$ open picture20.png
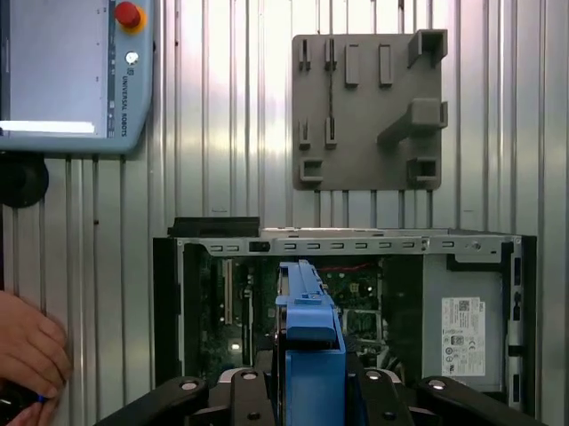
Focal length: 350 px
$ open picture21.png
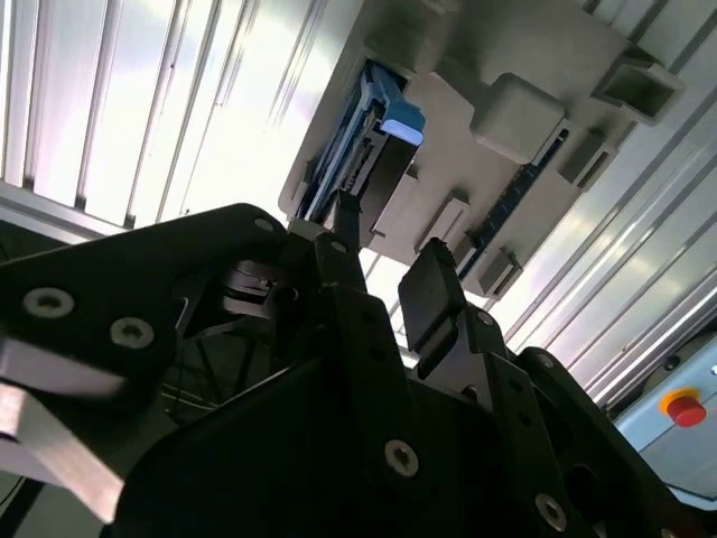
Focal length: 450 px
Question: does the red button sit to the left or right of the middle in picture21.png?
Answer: Right

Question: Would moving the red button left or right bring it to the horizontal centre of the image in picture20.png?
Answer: Right

